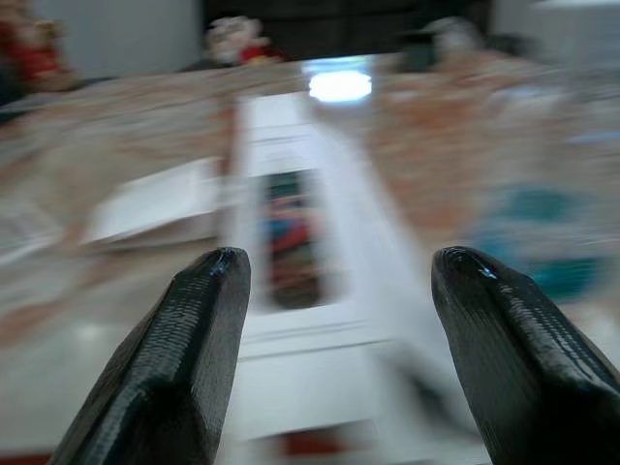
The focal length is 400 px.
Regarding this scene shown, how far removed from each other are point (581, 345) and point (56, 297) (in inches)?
10.62

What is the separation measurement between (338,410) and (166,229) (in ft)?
0.630

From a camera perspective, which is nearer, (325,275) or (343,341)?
(343,341)

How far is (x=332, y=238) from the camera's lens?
8.46 inches

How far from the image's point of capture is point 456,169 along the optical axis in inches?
13.60

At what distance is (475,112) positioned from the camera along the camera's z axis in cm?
46.9

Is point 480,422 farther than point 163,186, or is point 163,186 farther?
point 163,186

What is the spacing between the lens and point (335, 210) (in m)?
0.244

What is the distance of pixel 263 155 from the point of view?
30.9 centimetres

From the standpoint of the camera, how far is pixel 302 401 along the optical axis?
128mm

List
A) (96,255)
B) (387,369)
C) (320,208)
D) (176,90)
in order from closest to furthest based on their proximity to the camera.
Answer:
(387,369) → (320,208) → (96,255) → (176,90)

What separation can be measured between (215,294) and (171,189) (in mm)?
249

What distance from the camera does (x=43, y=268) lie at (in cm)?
26.6

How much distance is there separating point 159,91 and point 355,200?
68.6 centimetres

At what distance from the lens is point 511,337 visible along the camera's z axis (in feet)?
0.210

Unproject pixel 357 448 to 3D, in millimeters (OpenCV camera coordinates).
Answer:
(15, 73, 131)

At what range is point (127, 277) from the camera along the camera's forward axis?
251 millimetres

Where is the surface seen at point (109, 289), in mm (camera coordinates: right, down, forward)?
(-126, 36, 242)

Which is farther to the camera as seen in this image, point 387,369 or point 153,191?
point 153,191

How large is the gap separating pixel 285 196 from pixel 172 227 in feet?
0.281

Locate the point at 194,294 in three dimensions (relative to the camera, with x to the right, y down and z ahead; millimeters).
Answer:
(-22, 11, 71)

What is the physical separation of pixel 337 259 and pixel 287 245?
27 millimetres

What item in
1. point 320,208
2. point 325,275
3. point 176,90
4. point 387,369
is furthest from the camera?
point 176,90
